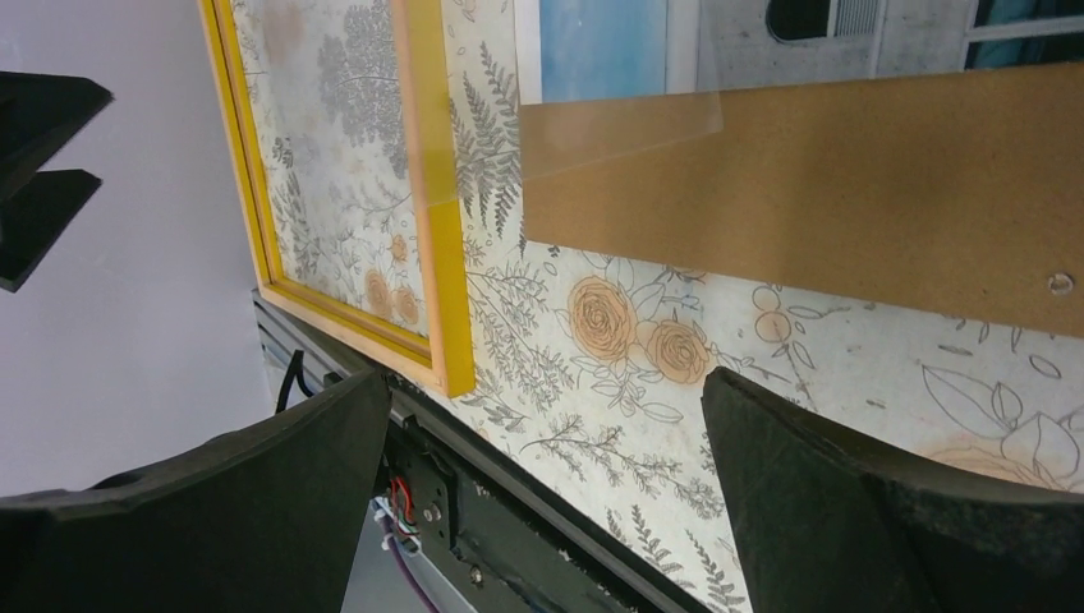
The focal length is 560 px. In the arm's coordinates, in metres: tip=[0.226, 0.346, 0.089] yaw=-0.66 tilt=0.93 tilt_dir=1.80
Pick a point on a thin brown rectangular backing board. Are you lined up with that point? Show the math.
Thin brown rectangular backing board: pixel (871, 190)
Where the gripper would land if it went straight down: (713, 306)
Gap right in the image: about 0.047 m
Gap up in the image: about 0.047 m
Image right, in the arm's axes = (cos(yaw), sin(yaw)) = (cos(-0.66), sin(-0.66)) = (0.790, -0.613)
Image up, in the arm's axes = (-sin(yaw), cos(yaw)) = (0.613, 0.790)
Move = gap right * image right + gap up * image up = 0.047 * (0.790, -0.613) + 0.047 * (0.613, 0.790) = (0.066, 0.008) m
Target = tip + move = (0.226, 0.346) + (0.066, 0.008) = (0.292, 0.354) m
Length of the move = sqrt(0.066^2 + 0.008^2) = 0.066 m
Lined up (within 0.02 m)? 0.066 >= 0.02, so no
